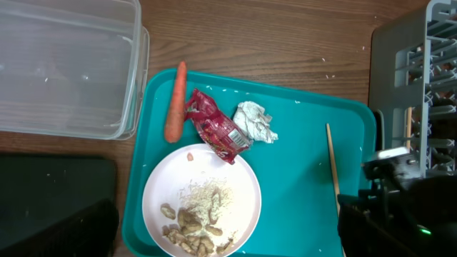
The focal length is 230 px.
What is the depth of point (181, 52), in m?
0.393
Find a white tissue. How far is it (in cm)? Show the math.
Position in the image: (251, 121)
Edge pixels: (239, 104), (273, 142)
Apparent span = sqrt((273 - 239)**2 + (142 - 104)**2) = 51 px
Physical span ~ 8.1 cm
Depth = focal length * physical span / apparent span = 230 * 8.1 / 51 = 36.5 cm
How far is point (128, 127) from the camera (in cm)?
34.5
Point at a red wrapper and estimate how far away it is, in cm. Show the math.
Position in the image: (219, 132)
Edge pixels: (190, 100), (239, 153)
Apparent span = sqrt((239 - 190)**2 + (153 - 100)**2) = 72 px
Physical span ~ 11.5 cm
Depth = focal length * physical span / apparent span = 230 * 11.5 / 72 = 36.7 cm
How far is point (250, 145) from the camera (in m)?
0.368
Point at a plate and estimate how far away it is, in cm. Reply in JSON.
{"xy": [178, 172], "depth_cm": 37.5}
